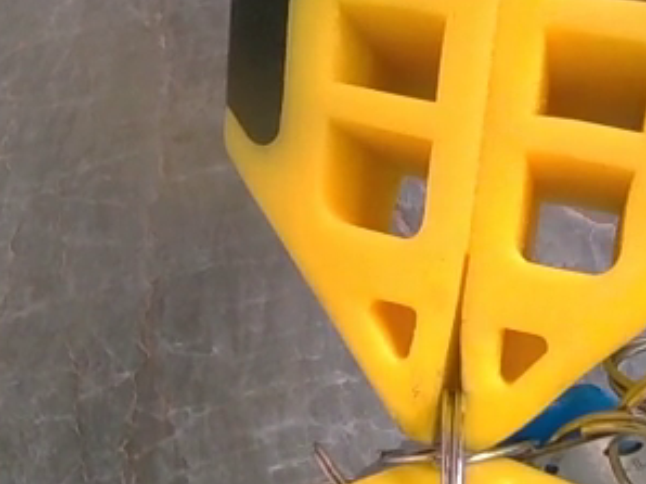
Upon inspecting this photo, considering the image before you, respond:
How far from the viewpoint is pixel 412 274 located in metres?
0.083

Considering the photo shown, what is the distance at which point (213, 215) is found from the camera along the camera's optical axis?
341 millimetres

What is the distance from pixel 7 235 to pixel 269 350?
0.118m

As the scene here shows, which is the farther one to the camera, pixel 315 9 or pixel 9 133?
pixel 9 133

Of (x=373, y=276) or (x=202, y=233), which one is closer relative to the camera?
(x=373, y=276)

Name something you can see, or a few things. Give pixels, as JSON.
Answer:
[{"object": "keyring", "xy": [454, 480]}]

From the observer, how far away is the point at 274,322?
0.314 meters

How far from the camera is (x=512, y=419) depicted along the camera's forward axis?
0.276ft

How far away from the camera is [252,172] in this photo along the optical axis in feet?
0.282

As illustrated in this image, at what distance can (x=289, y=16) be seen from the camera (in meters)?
0.081

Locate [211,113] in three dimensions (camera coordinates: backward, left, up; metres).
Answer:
(-0.368, 0.046, 0.054)

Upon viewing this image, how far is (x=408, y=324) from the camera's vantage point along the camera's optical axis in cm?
8.8

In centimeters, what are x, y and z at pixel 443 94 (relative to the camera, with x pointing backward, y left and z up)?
(-7.7, -1.1, 1.3)

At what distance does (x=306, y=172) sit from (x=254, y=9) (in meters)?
0.016

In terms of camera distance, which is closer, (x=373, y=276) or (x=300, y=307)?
(x=373, y=276)

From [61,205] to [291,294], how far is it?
0.338ft

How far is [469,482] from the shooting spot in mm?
83
